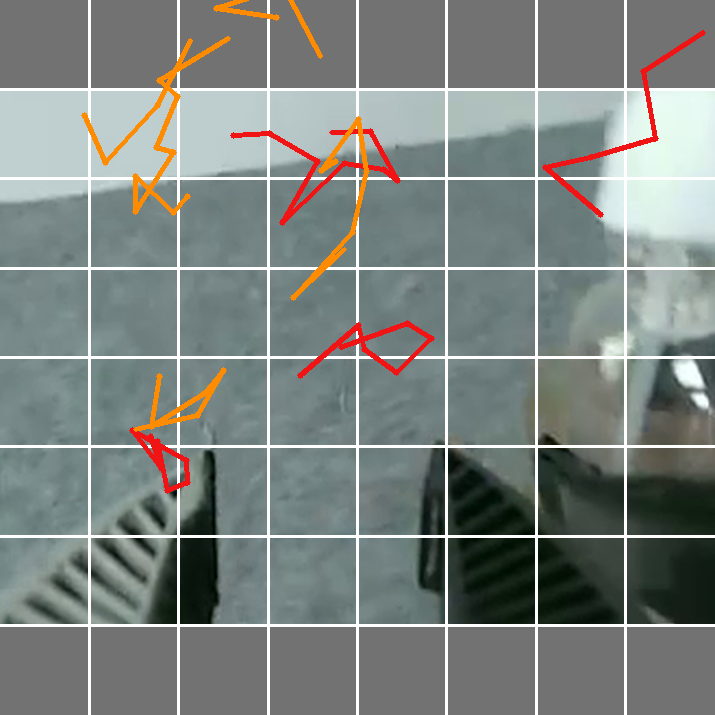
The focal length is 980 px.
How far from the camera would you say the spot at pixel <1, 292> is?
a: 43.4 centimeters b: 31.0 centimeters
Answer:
a: 43.4 centimeters
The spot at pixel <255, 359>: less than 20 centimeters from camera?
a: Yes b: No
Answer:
b: No
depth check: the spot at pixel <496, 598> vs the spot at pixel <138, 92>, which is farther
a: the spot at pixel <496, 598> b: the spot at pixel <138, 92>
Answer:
b: the spot at pixel <138, 92>
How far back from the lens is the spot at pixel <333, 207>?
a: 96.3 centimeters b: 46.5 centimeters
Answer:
b: 46.5 centimeters
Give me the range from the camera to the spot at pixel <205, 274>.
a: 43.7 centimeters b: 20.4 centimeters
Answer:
a: 43.7 centimeters
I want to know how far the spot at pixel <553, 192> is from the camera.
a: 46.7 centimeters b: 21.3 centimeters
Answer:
a: 46.7 centimeters
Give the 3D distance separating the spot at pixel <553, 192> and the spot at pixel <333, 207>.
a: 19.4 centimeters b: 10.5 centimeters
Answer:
b: 10.5 centimeters
